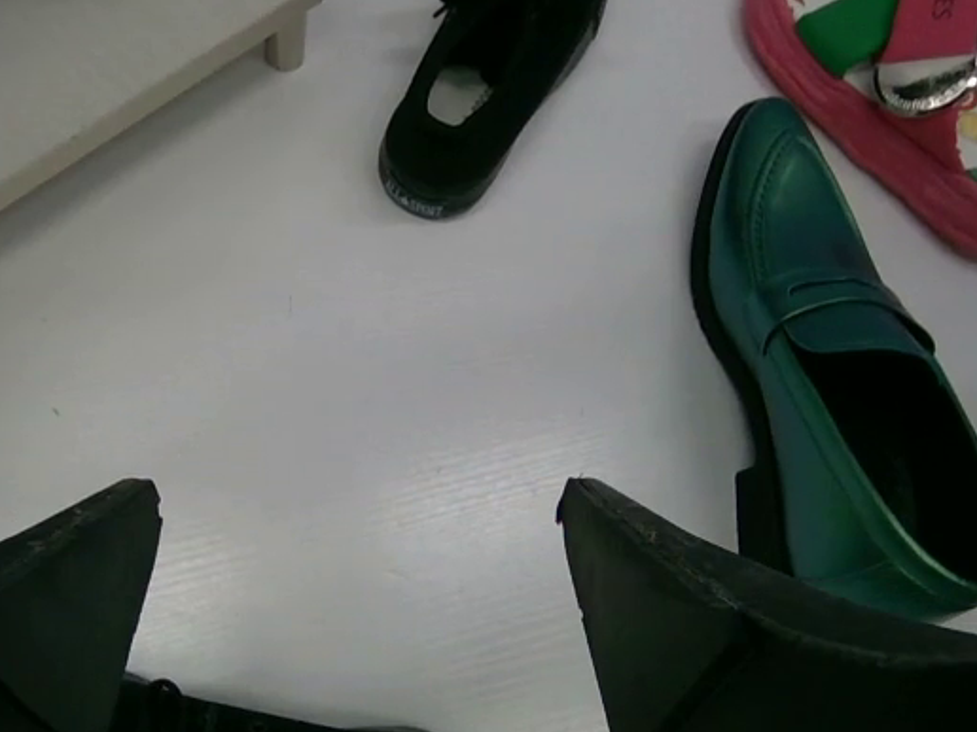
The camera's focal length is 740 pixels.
Q: If the image is cropped to the columns between its left edge and the metal leg at <288, 42>'s center, is the black shoe at <527, 4>'s center inside the crop?
A: No
Q: Gripper yanks the black shoe at <527, 4> sideways, camera view: which way does it go, right or left?
A: Left
Q: If the loafer at <864, 487> drifted to the right in the image and the metal leg at <288, 42> didn't move, would the two get closer horizontally?
A: No
Q: Counting pixel rows from the top of the image, which of the loafer at <864, 487> or the metal leg at <288, 42> has the higher row index?
A: The loafer
